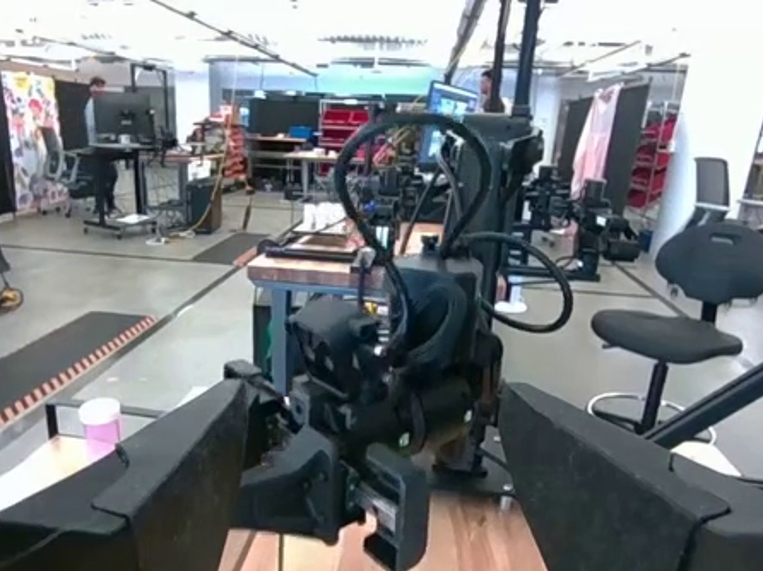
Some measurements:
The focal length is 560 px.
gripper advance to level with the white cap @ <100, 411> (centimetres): 25
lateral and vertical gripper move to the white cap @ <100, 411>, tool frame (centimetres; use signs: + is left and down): 18, 14
